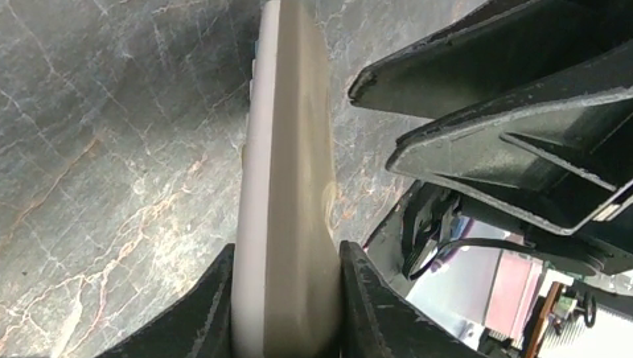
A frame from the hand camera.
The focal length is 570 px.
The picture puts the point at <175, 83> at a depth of 0.173 m.
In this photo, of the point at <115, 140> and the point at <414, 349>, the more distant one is the point at <115, 140>.
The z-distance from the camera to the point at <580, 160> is 0.191 m.
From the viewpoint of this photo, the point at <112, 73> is 0.152 m away.
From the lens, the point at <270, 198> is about 0.118 m away.
